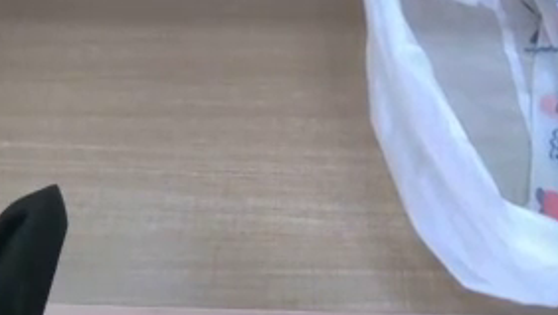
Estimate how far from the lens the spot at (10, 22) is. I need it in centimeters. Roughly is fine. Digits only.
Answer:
55
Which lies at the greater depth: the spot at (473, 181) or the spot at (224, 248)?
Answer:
spot at (224, 248)
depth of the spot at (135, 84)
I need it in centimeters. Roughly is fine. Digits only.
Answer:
51
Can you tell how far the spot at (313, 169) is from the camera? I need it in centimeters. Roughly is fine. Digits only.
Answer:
46
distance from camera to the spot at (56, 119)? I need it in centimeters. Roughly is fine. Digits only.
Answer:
48
